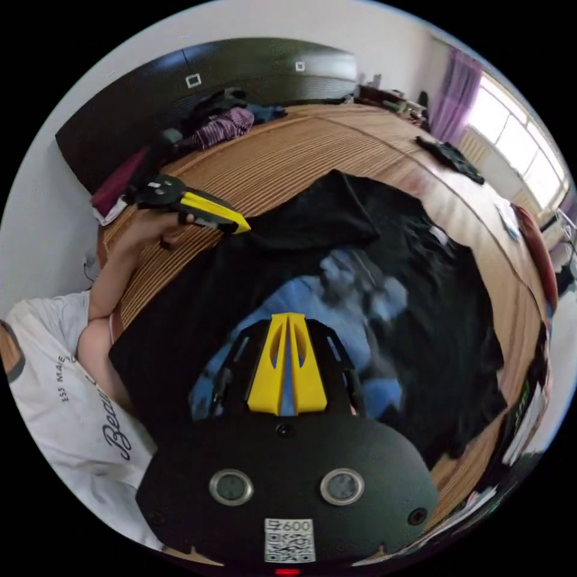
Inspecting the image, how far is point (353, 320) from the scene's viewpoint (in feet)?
0.975

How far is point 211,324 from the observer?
0.305 metres

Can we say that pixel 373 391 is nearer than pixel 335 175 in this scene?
Yes

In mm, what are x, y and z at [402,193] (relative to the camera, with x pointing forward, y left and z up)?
(375, -342, 299)

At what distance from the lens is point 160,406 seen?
0.255 metres

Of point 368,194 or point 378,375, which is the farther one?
point 368,194

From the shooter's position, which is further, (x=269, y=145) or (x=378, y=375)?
(x=269, y=145)

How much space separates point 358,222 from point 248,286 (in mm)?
289

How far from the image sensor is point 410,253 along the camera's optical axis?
339 millimetres

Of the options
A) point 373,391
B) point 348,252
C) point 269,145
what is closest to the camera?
point 373,391

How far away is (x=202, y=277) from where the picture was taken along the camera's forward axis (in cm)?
33.3

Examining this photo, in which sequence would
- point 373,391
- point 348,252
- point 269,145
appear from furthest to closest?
point 269,145
point 348,252
point 373,391

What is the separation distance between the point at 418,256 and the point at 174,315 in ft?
1.905

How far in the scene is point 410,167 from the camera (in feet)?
1.487

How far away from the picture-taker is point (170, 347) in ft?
0.960

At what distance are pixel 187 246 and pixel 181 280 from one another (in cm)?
9.1

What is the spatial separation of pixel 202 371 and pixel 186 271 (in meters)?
0.219

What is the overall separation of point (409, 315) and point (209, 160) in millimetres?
816

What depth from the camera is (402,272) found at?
32.9 centimetres

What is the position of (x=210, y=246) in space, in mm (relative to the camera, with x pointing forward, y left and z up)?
(358, 177, 112)

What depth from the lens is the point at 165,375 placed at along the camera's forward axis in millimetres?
275

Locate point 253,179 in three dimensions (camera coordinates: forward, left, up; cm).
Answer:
(43.2, 9.9, 34.6)

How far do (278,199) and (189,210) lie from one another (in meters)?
0.236
